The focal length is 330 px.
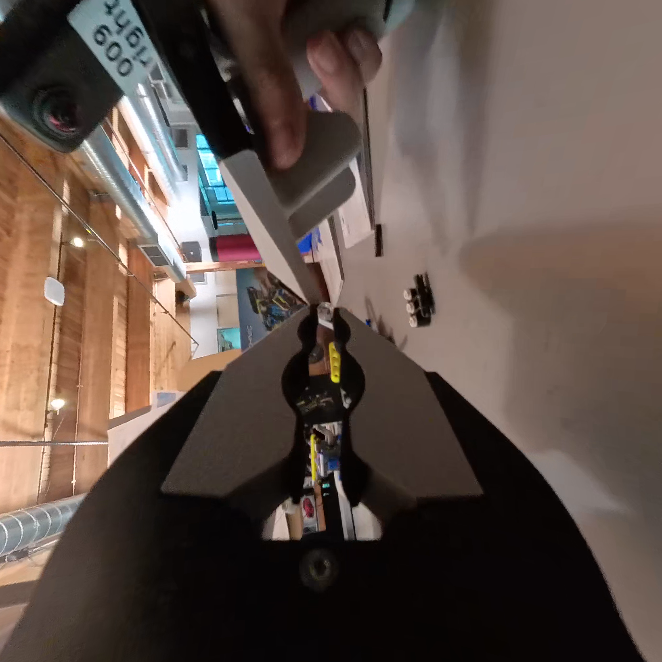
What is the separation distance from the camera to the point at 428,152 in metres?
0.166

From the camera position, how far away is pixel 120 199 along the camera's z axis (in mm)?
4491

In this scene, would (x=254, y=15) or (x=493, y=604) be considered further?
(x=254, y=15)

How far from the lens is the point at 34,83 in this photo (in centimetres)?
14.6

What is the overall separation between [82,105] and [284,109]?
11.7cm

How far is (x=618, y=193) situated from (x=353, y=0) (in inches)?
5.80

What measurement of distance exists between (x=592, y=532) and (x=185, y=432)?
11.7cm

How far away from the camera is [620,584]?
0.086m

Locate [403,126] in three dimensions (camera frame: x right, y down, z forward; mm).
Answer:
(41, -116, 193)

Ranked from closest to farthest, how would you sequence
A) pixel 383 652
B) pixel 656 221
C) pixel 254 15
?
pixel 383 652 → pixel 656 221 → pixel 254 15

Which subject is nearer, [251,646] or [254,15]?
[251,646]

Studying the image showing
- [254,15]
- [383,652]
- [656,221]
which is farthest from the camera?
[254,15]

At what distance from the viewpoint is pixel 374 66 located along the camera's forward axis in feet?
0.543

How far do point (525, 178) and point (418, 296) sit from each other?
0.259 ft

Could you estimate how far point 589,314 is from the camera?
8.9 centimetres

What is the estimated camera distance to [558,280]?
9.8cm

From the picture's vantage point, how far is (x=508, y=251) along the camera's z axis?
11.7 cm

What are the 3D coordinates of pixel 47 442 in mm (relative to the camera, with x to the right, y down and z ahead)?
(-2397, 949, 2638)

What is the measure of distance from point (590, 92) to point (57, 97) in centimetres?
21.3

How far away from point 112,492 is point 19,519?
10.378 feet

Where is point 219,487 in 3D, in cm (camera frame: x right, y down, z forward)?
(-2.3, 3.2, 6.3)

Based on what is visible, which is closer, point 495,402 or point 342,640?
point 342,640

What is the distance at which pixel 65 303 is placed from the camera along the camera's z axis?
406.5 cm
